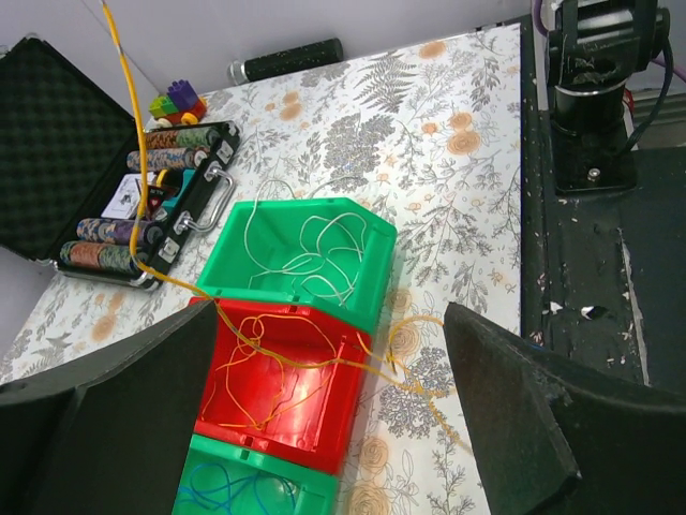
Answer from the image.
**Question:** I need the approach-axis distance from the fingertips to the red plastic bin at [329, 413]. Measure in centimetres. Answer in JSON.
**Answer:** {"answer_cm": 4.3}

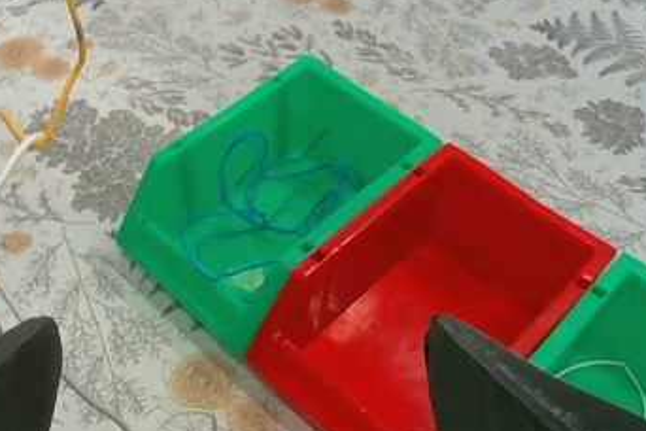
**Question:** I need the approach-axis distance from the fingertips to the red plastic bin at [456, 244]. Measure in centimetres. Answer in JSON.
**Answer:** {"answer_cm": 22.9}

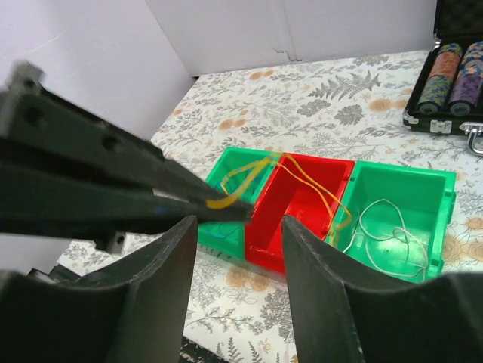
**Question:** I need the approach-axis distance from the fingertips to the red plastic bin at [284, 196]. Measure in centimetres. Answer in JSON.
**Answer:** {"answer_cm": 23.3}

